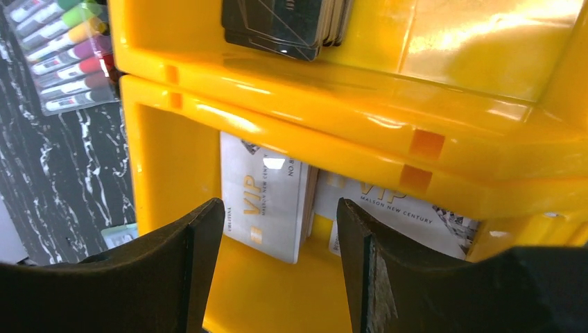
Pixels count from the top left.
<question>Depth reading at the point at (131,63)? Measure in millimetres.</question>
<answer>116</answer>
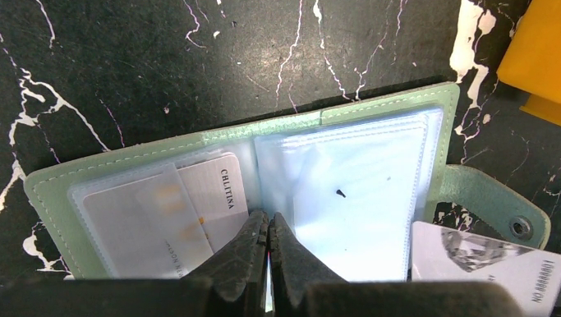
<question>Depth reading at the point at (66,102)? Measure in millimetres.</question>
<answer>107</answer>
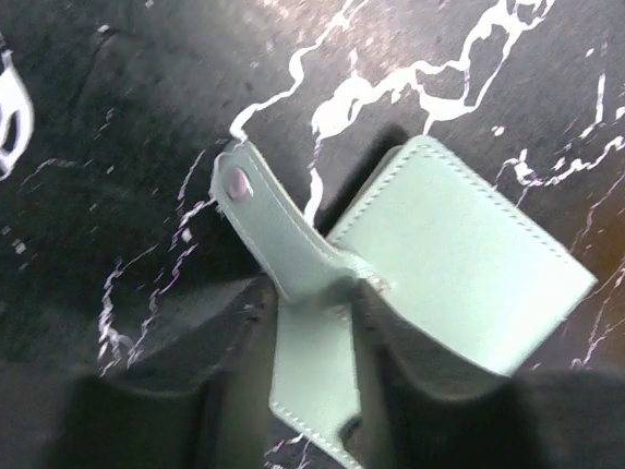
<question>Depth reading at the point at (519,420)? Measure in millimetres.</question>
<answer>32</answer>
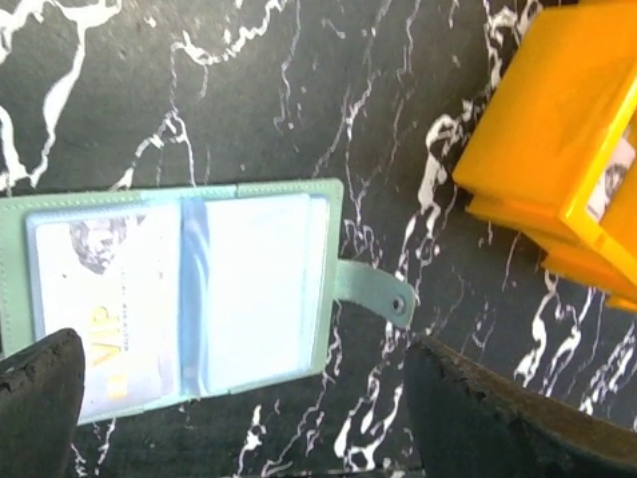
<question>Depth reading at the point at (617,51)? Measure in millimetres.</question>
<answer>279</answer>
